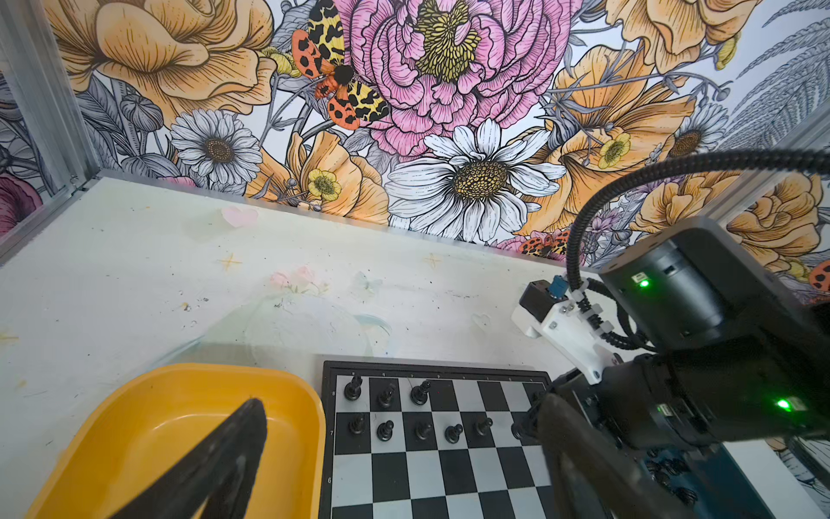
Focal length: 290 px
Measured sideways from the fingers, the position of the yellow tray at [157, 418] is 21cm to the left.
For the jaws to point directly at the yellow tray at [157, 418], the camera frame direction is down.
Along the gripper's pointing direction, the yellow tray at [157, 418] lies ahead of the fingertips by 11cm.
